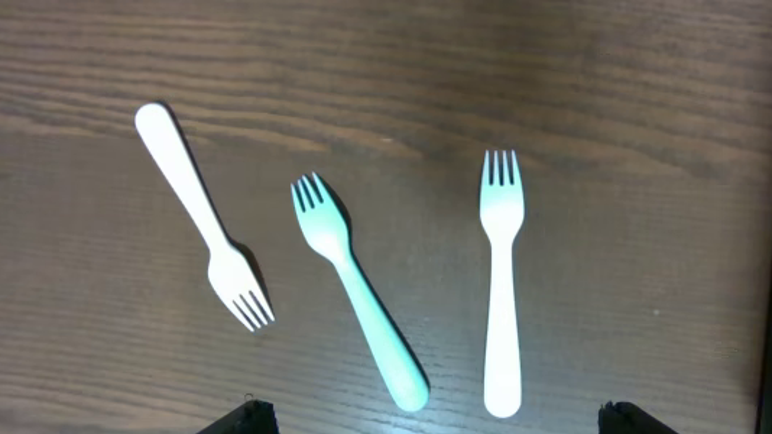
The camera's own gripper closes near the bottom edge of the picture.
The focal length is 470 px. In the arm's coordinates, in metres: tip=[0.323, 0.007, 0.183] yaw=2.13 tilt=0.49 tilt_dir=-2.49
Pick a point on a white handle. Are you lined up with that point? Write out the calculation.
White handle: pixel (155, 122)
Where the gripper would land: (449, 327)
Offset right in the image ≈ -0.188 m
Offset up in the image ≈ 0.128 m
Image right, in the arm's axes = (cos(yaw), sin(yaw)) = (cos(2.13), sin(2.13)) = (-0.531, 0.848)
Image up, in the arm's axes = (-sin(yaw), cos(yaw)) = (-0.848, -0.531)
Move = offset right * image right + offset up * image up = -0.188 * (-0.531, 0.848) + 0.128 * (-0.848, -0.531) = (-0.009, -0.227) m
New position = tip + move = (0.323, 0.007) + (-0.009, -0.227) = (0.314, -0.220) m
Distance to move = sqrt((-0.009)^2 + (-0.227)^2) = 0.227 m
Lined up (within 0.02 m)? 0.227 >= 0.02, so no
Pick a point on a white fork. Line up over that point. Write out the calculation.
White fork: pixel (232, 277)
Where the gripper would land: (449, 327)
Offset right in the image ≈ -0.134 m
Offset up in the image ≈ 0.029 m
Image right, in the arm's axes = (cos(yaw), sin(yaw)) = (cos(2.13), sin(2.13)) = (-0.531, 0.848)
Image up, in the arm's axes = (-sin(yaw), cos(yaw)) = (-0.848, -0.531)
Move = offset right * image right + offset up * image up = -0.134 * (-0.531, 0.848) + 0.029 * (-0.848, -0.531) = (0.047, -0.129) m
New position = tip + move = (0.323, 0.007) + (0.047, -0.129) = (0.370, -0.122) m
Distance to move = sqrt(0.047^2 + (-0.129)^2) = 0.137 m
Already lined up (within 0.02 m)? 0.137 >= 0.02, so no
